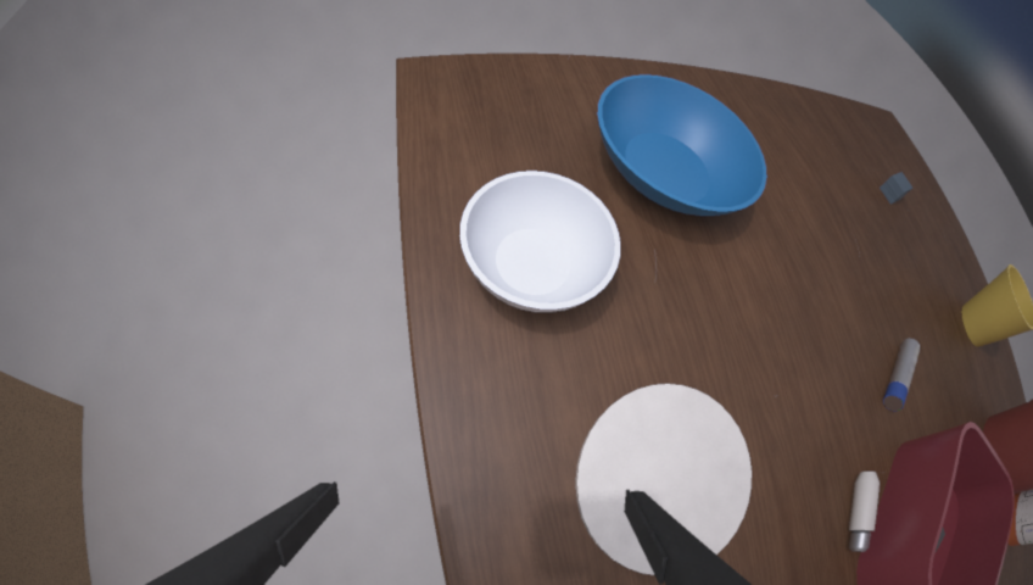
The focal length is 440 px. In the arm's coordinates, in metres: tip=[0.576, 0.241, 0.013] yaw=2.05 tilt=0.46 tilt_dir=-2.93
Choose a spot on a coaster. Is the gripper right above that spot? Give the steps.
Coaster: pixel (665, 463)
Going straight down, the gripper lands at: (468, 495)
Gap right in the picture ≈ 0.102 m
Gap up in the picture ≈ 0.015 m
Picture right, in the arm's axes = (cos(yaw), sin(yaw)) = (cos(2.05), sin(2.05)) = (-0.461, 0.887)
Picture up, in the arm's axes = (-sin(yaw), cos(yaw)) = (-0.887, -0.461)
Move = gap right × picture right + gap up × picture up = 0.102 × (-0.461, 0.887) + 0.015 × (-0.887, -0.461) = (-0.060, 0.084) m
Goal = tip + move = (0.576, 0.241) + (-0.060, 0.084) = (0.516, 0.325) m
Length of the move = √((-0.060)² + 0.084²) = 0.103 m
Lined up (within 0.02 m)? 0.103 ≥ 0.02, so no
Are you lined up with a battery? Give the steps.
Battery: pixel (902, 375)
Going straight down, the gripper lands at: (468, 495)
Gap right in the picture ≈ 0.317 m
Gap up in the picture ≈ 0.052 m
Picture right, in the arm's axes = (cos(yaw), sin(yaw)) = (cos(2.05), sin(2.05)) = (-0.461, 0.887)
Picture up, in the arm's axes = (-sin(yaw), cos(yaw)) = (-0.887, -0.461)
Move = gap right × picture right + gap up × picture up = 0.317 × (-0.461, 0.887) + 0.052 × (-0.887, -0.461) = (-0.192, 0.257) m
Goal = tip + move = (0.576, 0.241) + (-0.192, 0.257) = (0.384, 0.498) m
Length of the move = √((-0.192)² + 0.257²) = 0.321 m
Lined up (within 0.02 m)? 0.321 ≥ 0.02, so no
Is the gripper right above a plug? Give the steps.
Plug: pixel (864, 511)
Going straight down, the gripper lands at: (468, 495)
Gap right in the picture ≈ 0.246 m
Gap up in the picture ≈ -0.036 m
Picture right, in the arm's axes = (cos(yaw), sin(yaw)) = (cos(2.05), sin(2.05)) = (-0.461, 0.887)
Picture up, in the arm's axes = (-sin(yaw), cos(yaw)) = (-0.887, -0.461)
Move = gap right × picture right + gap up × picture up = 0.246 × (-0.461, 0.887) + (-0.036) × (-0.887, -0.461) = (-0.081, 0.235) m
Goal = tip + move = (0.576, 0.241) + (-0.081, 0.235) = (0.495, 0.476) m
Length of the move = √((-0.081)² + 0.235²) = 0.249 m
Lined up (within 0.02 m)? 0.249 ≥ 0.02, so no
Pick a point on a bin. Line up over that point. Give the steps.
Bin: pixel (925, 511)
Going straight down, the gripper lands at: (468, 495)
Gap right in the picture ≈ 0.277 m
Gap up in the picture ≈ -0.047 m
Picture right, in the arm's axes = (cos(yaw), sin(yaw)) = (cos(2.05), sin(2.05)) = (-0.461, 0.887)
Picture up, in the arm's axes = (-sin(yaw), cos(yaw)) = (-0.887, -0.461)
Move = gap right × picture right + gap up × picture up = 0.277 × (-0.461, 0.887) + (-0.047) × (-0.887, -0.461) = (-0.086, 0.267) m
Goal = tip + move = (0.576, 0.241) + (-0.086, 0.267) = (0.490, 0.508) m
Length of the move = √((-0.086)² + 0.267²) = 0.281 m
Already lined up (within 0.02 m)? 0.281 ≥ 0.02, so no
